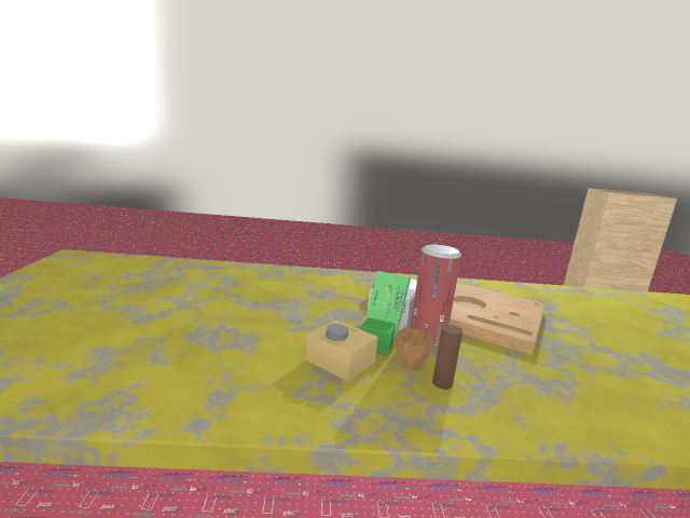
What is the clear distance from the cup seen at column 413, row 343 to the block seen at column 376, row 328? 0.009 m
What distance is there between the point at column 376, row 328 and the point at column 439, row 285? 0.100 m
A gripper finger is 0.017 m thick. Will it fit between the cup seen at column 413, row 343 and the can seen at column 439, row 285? yes
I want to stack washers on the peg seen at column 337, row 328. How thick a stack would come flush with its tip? 0.009 m
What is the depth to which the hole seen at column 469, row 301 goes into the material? 0.008 m
